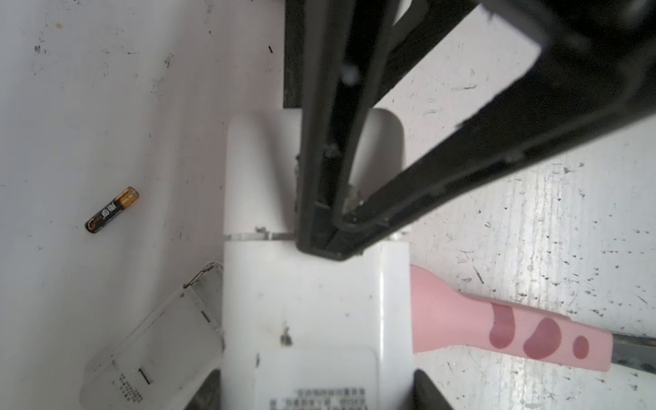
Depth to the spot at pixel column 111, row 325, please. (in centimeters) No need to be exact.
approximately 23 cm
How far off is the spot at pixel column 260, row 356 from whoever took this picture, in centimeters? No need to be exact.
approximately 8 cm
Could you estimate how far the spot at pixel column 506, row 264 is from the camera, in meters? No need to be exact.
approximately 0.21 m
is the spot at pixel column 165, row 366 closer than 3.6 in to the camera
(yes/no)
no
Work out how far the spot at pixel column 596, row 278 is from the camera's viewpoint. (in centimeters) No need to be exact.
approximately 20 cm
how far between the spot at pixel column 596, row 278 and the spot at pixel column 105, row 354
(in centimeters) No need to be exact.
approximately 34 cm
